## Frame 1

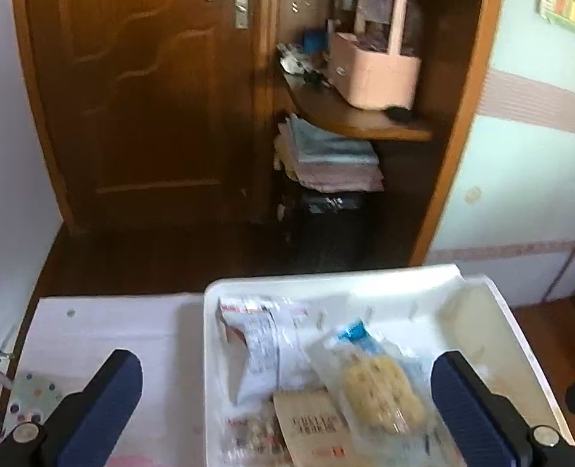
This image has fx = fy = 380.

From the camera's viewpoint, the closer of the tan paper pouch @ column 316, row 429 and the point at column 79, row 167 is the tan paper pouch @ column 316, row 429.
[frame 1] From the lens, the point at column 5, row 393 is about 84.6 cm away.
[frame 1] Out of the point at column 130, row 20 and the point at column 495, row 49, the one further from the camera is the point at column 130, row 20.
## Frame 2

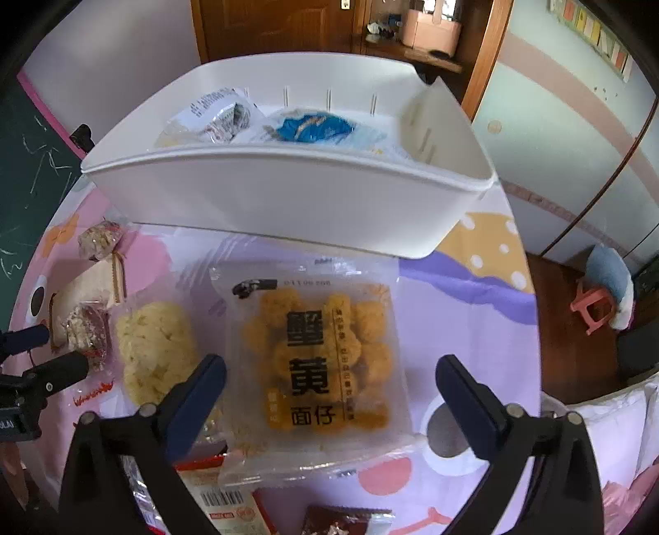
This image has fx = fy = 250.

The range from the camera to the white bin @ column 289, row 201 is 14.1 cm.
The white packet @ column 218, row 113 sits 19.3 cm from the camera.
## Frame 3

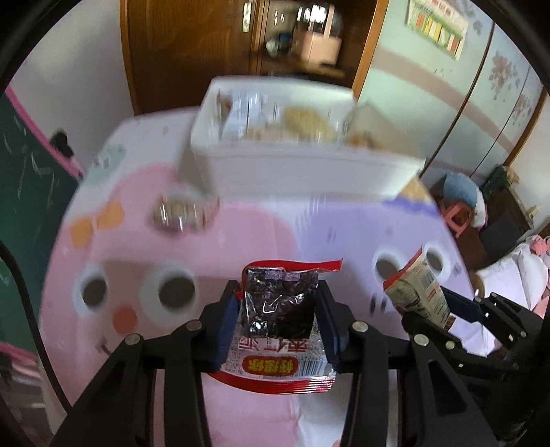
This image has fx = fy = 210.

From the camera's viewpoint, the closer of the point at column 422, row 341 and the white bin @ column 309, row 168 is the point at column 422, row 341.
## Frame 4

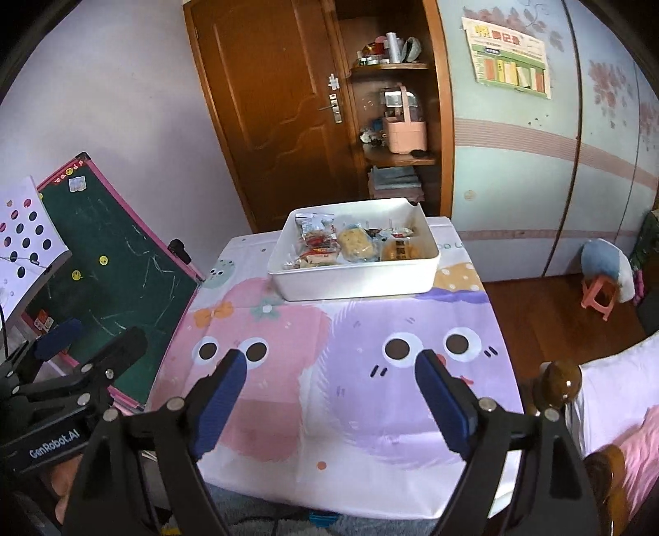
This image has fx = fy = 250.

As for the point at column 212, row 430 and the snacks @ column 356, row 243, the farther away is the snacks @ column 356, row 243.
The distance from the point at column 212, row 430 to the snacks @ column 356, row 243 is 46.7 cm.
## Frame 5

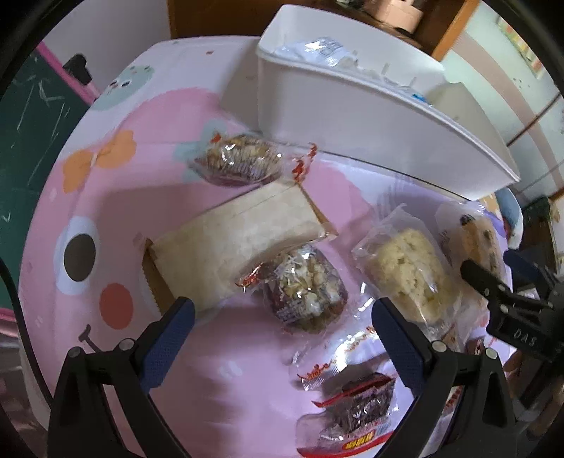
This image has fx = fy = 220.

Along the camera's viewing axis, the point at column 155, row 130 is 16.7 cm out.
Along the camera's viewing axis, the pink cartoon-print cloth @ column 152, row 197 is 14.7 cm out.
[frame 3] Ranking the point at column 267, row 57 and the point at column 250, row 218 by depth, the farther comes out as the point at column 267, row 57.
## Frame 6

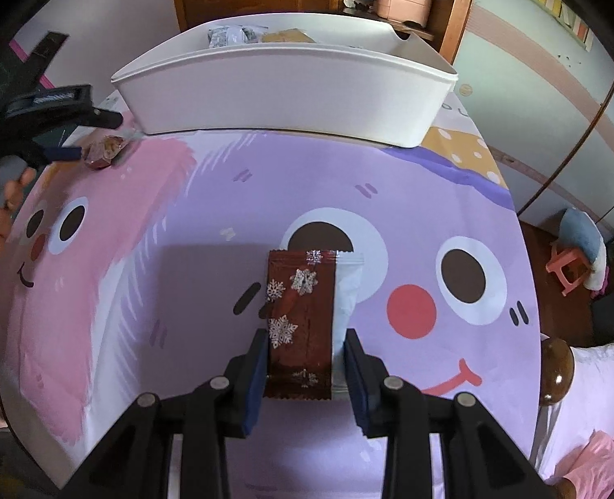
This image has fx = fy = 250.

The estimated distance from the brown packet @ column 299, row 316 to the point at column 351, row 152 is 15.2 cm.
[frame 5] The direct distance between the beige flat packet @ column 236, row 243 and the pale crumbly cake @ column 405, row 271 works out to 11.1 cm.
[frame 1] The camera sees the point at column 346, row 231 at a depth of 123.5 cm.
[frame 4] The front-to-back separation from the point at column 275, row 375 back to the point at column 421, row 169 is 75.1 cm.
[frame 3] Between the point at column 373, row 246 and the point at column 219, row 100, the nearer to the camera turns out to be the point at column 373, row 246.
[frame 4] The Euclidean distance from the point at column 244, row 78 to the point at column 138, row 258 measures 129.9 cm.
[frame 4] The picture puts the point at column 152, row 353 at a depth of 58.4 cm.
